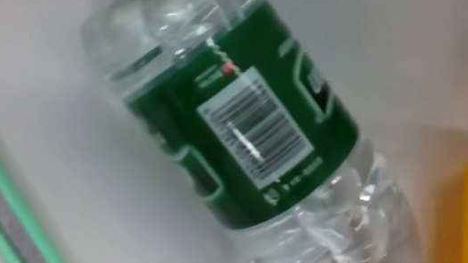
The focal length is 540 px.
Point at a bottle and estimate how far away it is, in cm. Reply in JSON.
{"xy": [194, 48], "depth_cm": 16.4}
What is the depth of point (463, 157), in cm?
25.3
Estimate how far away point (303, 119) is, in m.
0.173
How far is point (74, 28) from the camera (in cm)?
19.9
